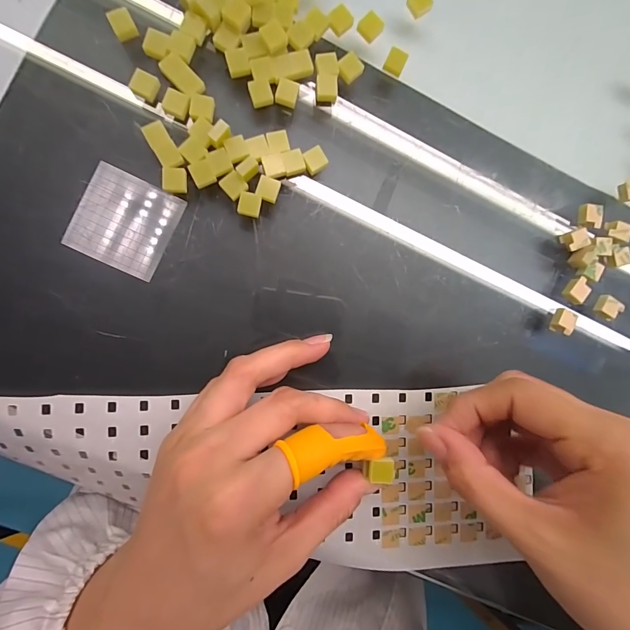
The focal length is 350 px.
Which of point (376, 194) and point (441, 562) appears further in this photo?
point (376, 194)

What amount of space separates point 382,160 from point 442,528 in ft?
2.99

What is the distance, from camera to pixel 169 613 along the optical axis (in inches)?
5.24

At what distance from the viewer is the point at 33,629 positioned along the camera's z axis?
0.541ft

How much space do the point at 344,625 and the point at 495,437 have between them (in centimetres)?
24.4

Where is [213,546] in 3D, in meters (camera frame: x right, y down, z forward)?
(-0.035, 0.080, 0.120)

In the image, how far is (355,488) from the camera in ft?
0.52

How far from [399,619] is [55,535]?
309 millimetres

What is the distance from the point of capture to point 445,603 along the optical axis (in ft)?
1.94

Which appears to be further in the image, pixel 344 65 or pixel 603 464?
pixel 344 65

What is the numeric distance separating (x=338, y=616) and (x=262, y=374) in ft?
0.90

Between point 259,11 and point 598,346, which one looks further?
point 598,346

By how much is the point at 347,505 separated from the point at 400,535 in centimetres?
5.3

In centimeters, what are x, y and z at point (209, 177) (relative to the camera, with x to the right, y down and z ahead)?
(-5.2, -6.7, 16.9)

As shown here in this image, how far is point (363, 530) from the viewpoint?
182mm

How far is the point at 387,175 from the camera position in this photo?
0.94m

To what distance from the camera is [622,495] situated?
0.12m

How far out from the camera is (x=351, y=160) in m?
0.92

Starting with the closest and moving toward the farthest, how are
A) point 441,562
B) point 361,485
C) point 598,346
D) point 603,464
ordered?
point 603,464 < point 361,485 < point 441,562 < point 598,346

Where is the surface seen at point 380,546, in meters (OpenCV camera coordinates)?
(0.034, 0.122, 0.182)

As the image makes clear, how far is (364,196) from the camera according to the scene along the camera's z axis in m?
0.96

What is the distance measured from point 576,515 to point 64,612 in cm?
22.7

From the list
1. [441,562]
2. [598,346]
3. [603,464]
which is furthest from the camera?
[598,346]
